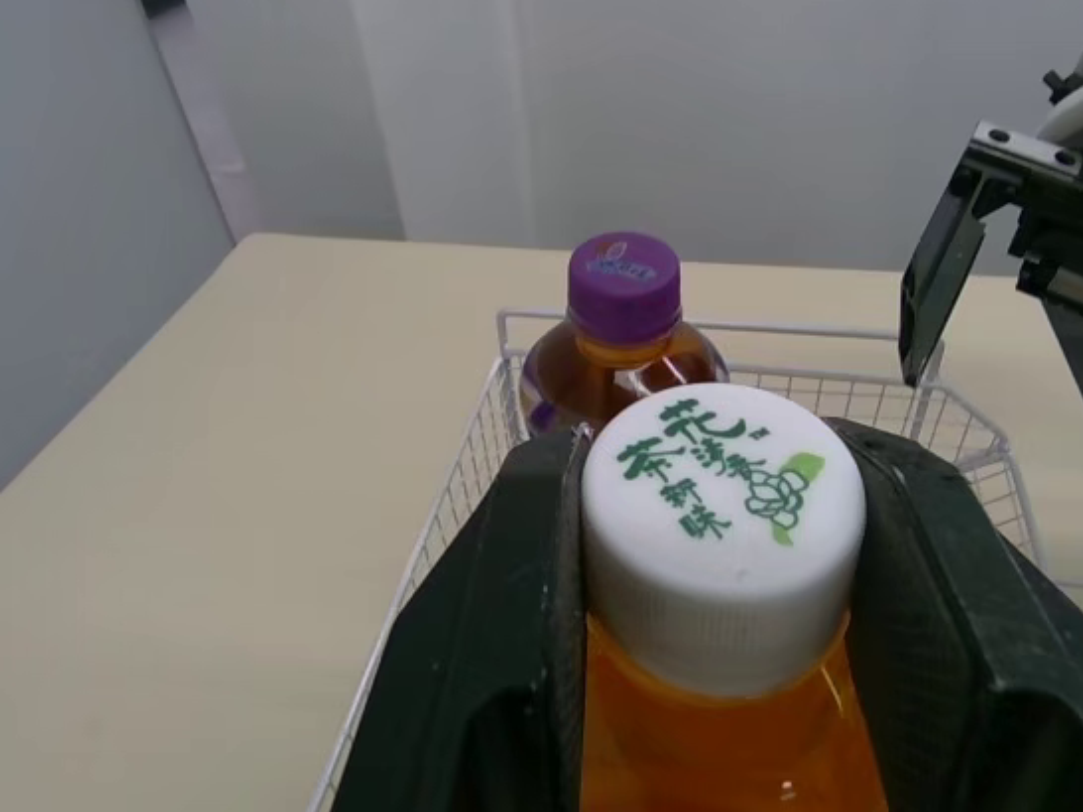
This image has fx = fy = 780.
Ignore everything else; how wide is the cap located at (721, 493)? It's about 28 millimeters across.
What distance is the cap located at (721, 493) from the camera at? 81 millimeters from the camera.
